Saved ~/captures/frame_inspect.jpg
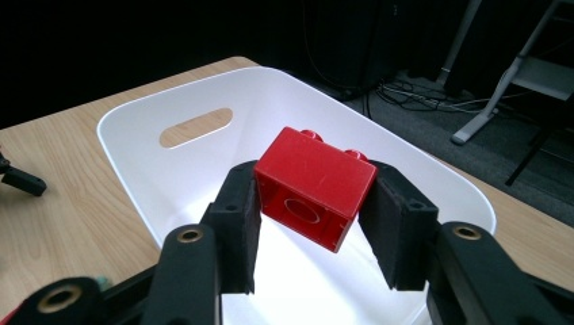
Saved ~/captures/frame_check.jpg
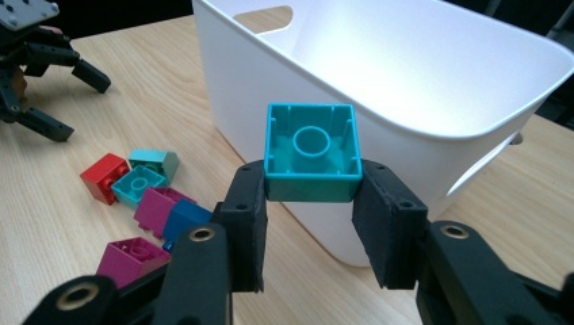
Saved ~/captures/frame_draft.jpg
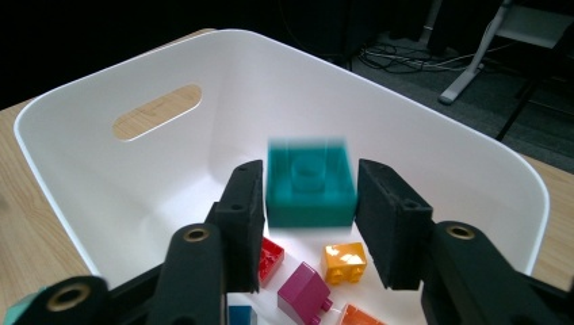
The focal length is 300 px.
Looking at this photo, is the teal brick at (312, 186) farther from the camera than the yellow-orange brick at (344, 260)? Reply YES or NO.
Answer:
NO
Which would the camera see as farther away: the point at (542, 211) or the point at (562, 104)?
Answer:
Checking the point at (542, 211) against the point at (562, 104), the farther from the camera turns out to be the point at (562, 104).
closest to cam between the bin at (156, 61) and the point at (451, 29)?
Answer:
Of the bin at (156, 61) and the point at (451, 29), the camera is closer to the bin at (156, 61).
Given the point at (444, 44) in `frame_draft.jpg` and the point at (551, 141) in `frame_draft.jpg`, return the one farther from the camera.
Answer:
Between the point at (444, 44) in `frame_draft.jpg` and the point at (551, 141) in `frame_draft.jpg`, the one lying at greater depth is the point at (444, 44) in `frame_draft.jpg`.
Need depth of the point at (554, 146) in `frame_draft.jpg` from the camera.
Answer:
The point at (554, 146) in `frame_draft.jpg` has a depth from the camera of 133.2cm.
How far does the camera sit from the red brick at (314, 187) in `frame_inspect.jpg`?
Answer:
The distance between the camera and the red brick at (314, 187) in `frame_inspect.jpg` comes out to 8.6cm.
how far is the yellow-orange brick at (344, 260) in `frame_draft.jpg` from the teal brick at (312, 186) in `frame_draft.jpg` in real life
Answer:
The segment joining the teal brick at (312, 186) in `frame_draft.jpg` and the yellow-orange brick at (344, 260) in `frame_draft.jpg` has a length of 15.4cm.
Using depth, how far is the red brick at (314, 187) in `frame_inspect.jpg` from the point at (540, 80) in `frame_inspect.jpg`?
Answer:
The distance separating the red brick at (314, 187) in `frame_inspect.jpg` and the point at (540, 80) in `frame_inspect.jpg` is roughly 196.4cm.
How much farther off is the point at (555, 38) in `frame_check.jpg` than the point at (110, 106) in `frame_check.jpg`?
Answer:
With the point at (110, 106) in `frame_check.jpg` set to zero depth, the point at (555, 38) in `frame_check.jpg` sits at 111.0cm.
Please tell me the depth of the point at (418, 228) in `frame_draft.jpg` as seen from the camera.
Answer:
The point at (418, 228) in `frame_draft.jpg` is at a depth of 7.1cm.
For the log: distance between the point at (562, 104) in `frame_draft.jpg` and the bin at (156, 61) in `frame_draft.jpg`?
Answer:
The vector from the point at (562, 104) in `frame_draft.jpg` to the bin at (156, 61) in `frame_draft.jpg` has a length of 207.6cm.
